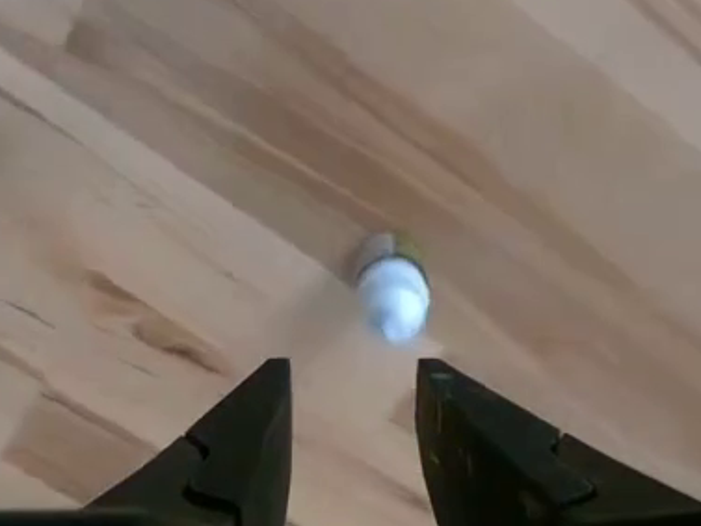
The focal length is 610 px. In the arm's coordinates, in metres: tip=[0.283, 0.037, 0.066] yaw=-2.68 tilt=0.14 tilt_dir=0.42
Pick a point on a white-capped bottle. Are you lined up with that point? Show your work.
White-capped bottle: pixel (393, 283)
Spot straight below the gripper: (366, 295)
Error right in the image ≈ 0.006 m
Error up in the image ≈ 0.004 m
Image right, in the arm's axes = (cos(yaw), sin(yaw)) = (cos(-2.68), sin(-2.68)) = (-0.895, -0.445)
Image up, in the arm's axes = (-sin(yaw), cos(yaw)) = (0.445, -0.895)
Move = error right · image right + error up · image up = 0.006 · (-0.895, -0.445) + 0.004 · (0.445, -0.895) = (-0.004, -0.006) m
Goal = tip + move = (0.283, 0.037) + (-0.004, -0.006) = (0.279, 0.031) m
Length of the move = √((-0.004)² + (-0.006)²) = 0.007 m
Lined up (within 0.02 m)? 0.007 < 0.02, so yes
